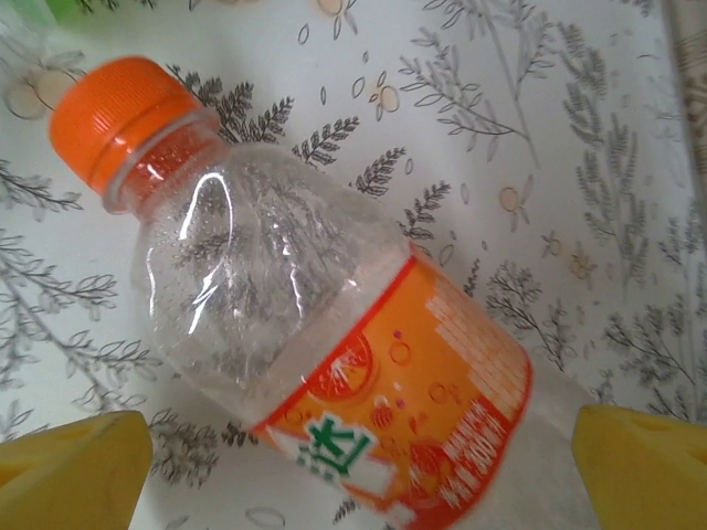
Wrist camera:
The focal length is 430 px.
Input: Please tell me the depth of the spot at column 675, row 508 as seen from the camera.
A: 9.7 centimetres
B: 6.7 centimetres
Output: B
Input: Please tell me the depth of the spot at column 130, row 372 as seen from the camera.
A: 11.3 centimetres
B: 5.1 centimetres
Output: A
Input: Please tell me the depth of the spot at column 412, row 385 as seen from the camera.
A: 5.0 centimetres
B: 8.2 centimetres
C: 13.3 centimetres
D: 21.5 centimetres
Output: B
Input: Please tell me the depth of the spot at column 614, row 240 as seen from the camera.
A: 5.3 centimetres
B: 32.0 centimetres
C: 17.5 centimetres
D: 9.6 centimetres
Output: C
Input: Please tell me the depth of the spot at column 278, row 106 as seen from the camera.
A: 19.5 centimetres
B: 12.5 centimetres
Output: B
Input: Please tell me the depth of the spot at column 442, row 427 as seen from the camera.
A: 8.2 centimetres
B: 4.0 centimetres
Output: A
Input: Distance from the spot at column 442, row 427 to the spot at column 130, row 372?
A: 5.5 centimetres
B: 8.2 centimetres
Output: B
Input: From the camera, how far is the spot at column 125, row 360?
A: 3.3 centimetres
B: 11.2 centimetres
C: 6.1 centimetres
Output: B
